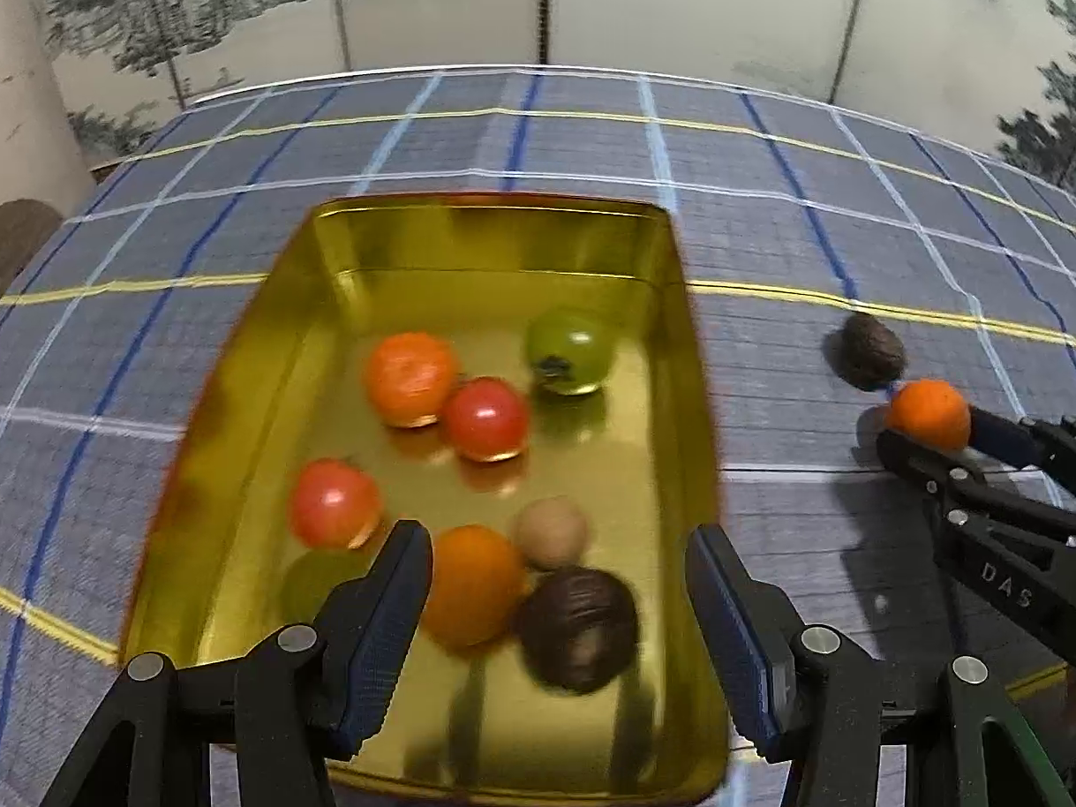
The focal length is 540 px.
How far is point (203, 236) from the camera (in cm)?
30.9
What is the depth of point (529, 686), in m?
0.159
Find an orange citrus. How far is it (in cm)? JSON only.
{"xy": [410, 378], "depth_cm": 19.9}
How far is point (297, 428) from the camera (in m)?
0.216
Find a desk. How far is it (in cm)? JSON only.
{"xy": [113, 341], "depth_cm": 24.9}
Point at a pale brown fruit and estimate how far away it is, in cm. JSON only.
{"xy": [550, 532], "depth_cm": 17.0}
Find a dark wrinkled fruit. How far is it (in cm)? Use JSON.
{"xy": [576, 628], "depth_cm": 14.5}
